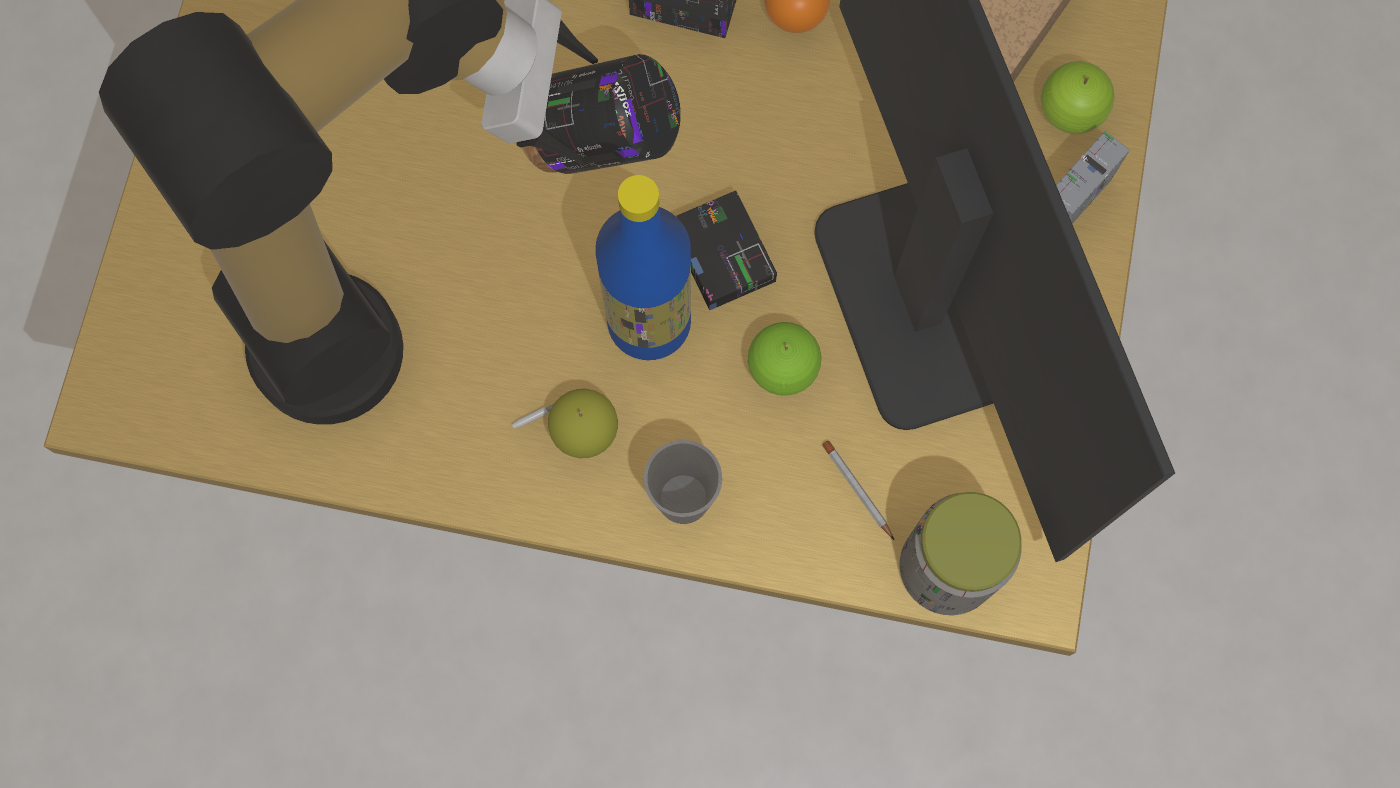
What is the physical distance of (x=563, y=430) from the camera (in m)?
1.428

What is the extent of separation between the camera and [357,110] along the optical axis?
5.122 ft

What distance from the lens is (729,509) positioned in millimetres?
1463

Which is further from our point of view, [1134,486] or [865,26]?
[865,26]

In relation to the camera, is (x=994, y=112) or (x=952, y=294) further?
(x=952, y=294)

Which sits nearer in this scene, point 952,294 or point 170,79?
point 170,79

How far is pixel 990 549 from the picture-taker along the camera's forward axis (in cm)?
132.0

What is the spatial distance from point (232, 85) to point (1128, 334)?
4.925ft

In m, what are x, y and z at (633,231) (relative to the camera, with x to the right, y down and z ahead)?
(-0.050, -0.122, 1.251)

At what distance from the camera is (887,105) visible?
1.449 meters

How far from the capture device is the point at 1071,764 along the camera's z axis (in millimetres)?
2104

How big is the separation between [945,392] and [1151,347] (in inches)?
33.98

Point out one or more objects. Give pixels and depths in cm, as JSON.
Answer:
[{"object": "pencil", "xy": [857, 487], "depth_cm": 146.1}, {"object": "jar", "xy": [609, 115], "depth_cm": 136.0}]

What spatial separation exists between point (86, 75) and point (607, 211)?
1.160m

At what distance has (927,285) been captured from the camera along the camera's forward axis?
55.00 inches

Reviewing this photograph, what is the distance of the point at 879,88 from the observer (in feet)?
4.784

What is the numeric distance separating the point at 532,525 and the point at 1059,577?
1.511 ft

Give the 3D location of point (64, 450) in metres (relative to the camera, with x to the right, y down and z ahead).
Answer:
(-0.562, 0.050, 1.477)
